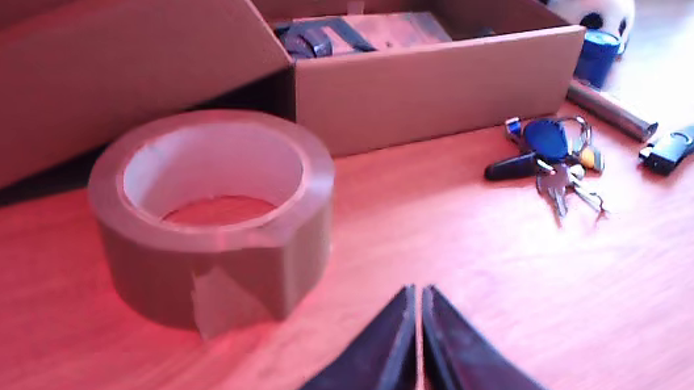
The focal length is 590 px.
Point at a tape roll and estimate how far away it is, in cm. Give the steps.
Pixel: (209, 279)
Edge pixels: (105, 249), (331, 189)
Apparent span = √((331 - 105)² + (249 - 189)²) = 234 px
Actual span ≈ 9.7 cm
Distance = focal length × actual span / apparent span = 590 × 9.7 / 234 = 24.5 cm
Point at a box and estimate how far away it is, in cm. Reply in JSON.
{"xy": [367, 101], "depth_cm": 35.4}
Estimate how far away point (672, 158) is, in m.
0.39
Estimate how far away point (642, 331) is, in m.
0.29
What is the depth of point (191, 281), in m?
0.24
